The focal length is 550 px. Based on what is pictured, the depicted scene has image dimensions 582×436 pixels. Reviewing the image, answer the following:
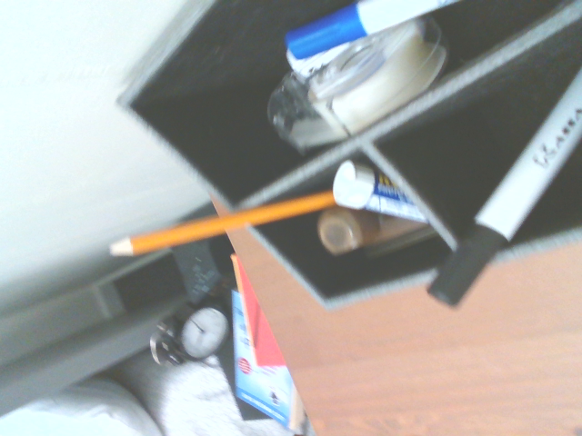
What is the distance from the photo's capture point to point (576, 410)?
284mm

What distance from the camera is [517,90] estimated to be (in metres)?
0.246

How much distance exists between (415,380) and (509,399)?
56 mm

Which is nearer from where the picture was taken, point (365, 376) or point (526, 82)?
point (526, 82)

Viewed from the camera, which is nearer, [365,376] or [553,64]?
[553,64]

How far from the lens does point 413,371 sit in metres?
0.339

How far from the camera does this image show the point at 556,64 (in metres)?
0.233

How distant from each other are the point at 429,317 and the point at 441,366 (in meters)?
0.032

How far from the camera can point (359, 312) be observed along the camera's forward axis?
350 millimetres

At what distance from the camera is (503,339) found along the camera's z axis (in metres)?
0.295

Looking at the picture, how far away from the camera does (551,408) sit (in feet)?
0.958

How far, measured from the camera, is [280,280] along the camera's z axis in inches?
15.19

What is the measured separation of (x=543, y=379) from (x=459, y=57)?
0.558 ft

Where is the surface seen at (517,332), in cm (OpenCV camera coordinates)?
(11.8, 5.9, 28.8)

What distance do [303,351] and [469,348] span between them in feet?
0.421

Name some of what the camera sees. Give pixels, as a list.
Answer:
- orange pencil (227,225)
- black cap (468,264)

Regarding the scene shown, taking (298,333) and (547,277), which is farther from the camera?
(298,333)

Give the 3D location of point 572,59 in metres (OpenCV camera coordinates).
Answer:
(0.116, -0.066, 0.229)
